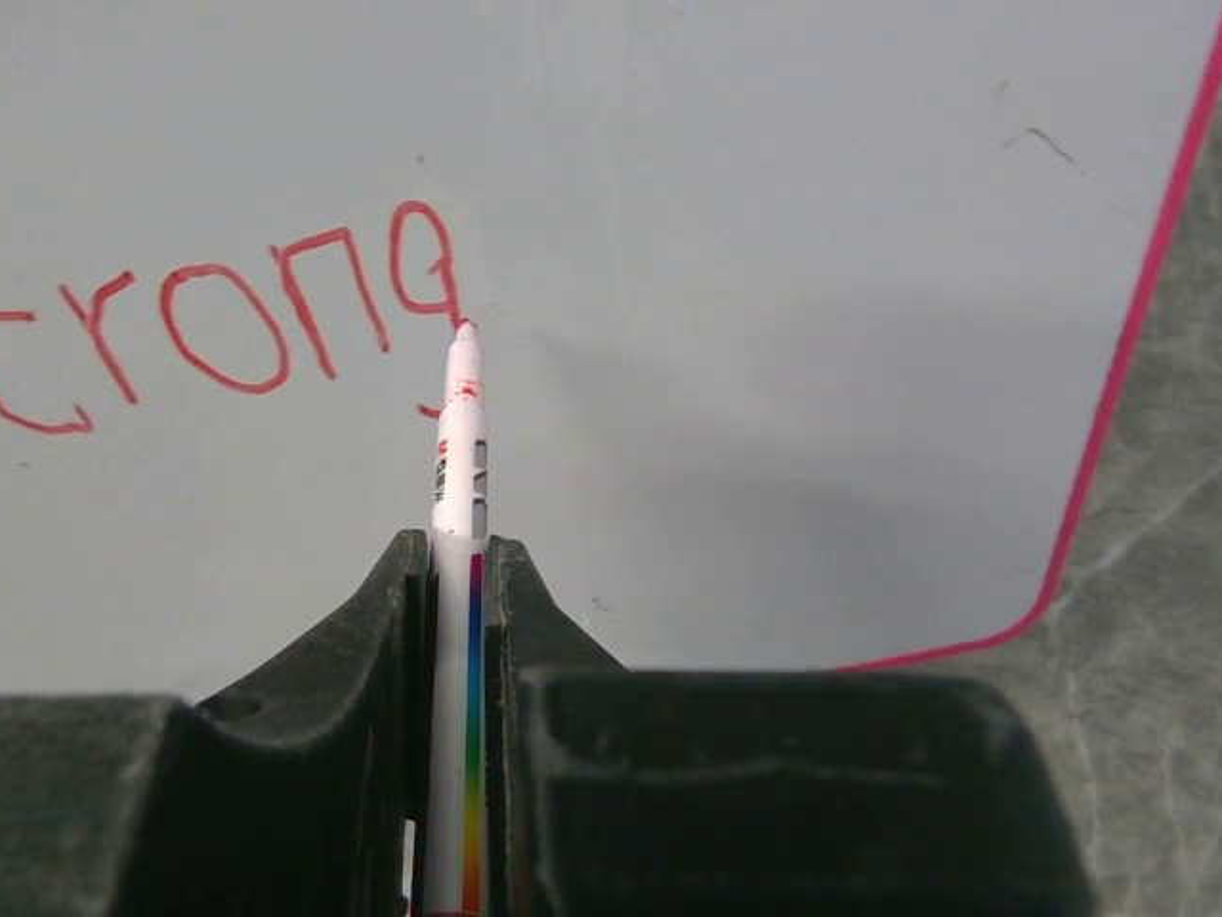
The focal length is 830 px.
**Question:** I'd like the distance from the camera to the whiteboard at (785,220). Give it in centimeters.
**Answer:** about 23.1cm

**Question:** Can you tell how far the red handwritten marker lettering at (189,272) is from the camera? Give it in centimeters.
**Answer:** about 22.4cm

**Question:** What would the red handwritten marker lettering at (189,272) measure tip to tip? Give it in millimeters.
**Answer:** about 43mm

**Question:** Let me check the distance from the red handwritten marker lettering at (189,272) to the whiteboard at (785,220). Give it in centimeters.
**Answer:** about 16.5cm

